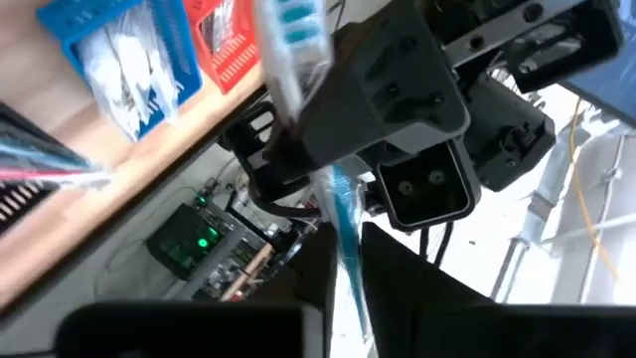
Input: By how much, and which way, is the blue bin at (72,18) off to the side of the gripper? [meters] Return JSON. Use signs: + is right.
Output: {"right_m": -0.205}
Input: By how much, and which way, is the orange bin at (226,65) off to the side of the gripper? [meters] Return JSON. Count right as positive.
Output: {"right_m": -0.145}
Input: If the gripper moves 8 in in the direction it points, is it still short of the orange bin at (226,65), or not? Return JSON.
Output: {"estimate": true}
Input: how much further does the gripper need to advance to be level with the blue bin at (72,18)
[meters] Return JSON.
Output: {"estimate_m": 0.186}
